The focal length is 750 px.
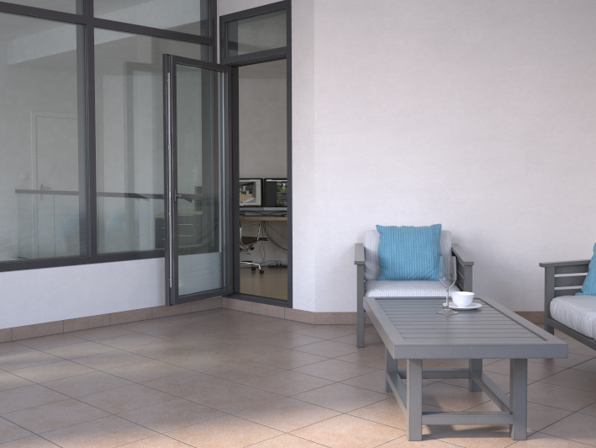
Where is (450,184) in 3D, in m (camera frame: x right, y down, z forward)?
(1.21, -0.32, 5.88)

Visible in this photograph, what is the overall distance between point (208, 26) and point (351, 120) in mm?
1702

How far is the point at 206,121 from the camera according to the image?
633 centimetres

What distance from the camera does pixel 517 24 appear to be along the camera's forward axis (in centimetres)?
581

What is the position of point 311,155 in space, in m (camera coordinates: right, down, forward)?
(0.11, -0.54, 5.88)

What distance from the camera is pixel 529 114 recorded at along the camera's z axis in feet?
19.2

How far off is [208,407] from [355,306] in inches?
92.3

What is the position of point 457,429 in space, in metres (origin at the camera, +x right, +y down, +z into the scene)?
(0.73, 0.94, 3.42)

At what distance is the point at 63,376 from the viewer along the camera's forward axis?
4371 mm

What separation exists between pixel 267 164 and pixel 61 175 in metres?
5.25

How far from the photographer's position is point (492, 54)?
582cm

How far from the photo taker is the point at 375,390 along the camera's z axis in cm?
407

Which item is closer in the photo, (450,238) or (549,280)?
(549,280)

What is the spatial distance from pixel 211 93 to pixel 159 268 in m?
1.55

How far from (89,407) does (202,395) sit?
0.58m

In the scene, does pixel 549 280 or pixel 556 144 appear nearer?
pixel 549 280

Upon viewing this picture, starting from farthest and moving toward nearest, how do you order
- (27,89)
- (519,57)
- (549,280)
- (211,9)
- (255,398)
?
(211,9), (519,57), (27,89), (549,280), (255,398)

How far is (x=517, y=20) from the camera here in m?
5.81

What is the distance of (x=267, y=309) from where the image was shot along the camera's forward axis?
631 cm

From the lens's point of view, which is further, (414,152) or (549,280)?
(414,152)

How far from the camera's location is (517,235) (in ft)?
19.4

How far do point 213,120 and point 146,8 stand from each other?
1064mm

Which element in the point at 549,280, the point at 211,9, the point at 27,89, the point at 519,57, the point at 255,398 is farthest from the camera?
the point at 211,9
